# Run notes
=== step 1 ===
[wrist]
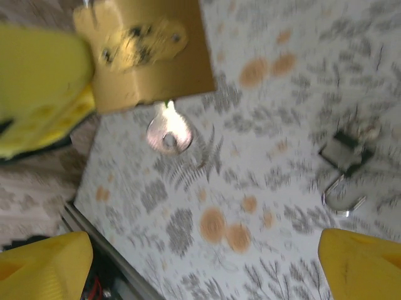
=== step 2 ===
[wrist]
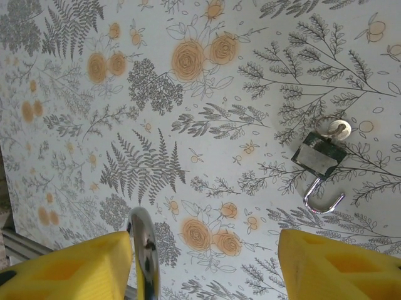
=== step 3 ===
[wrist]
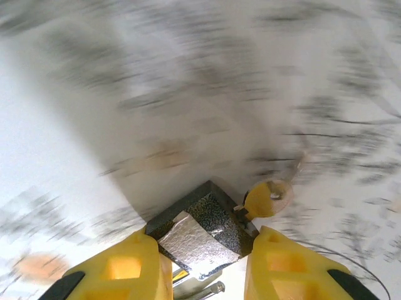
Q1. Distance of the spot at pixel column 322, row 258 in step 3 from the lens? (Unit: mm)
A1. 70 mm

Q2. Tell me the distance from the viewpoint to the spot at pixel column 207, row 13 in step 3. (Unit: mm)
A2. 62 mm

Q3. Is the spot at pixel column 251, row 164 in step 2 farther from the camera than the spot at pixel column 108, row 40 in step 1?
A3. Yes

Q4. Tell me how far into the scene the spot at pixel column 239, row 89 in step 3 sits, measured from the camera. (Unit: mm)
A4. 72 mm

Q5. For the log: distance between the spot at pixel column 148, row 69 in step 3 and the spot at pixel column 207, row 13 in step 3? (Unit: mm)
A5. 21 mm

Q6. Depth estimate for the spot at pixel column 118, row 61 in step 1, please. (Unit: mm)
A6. 86 mm

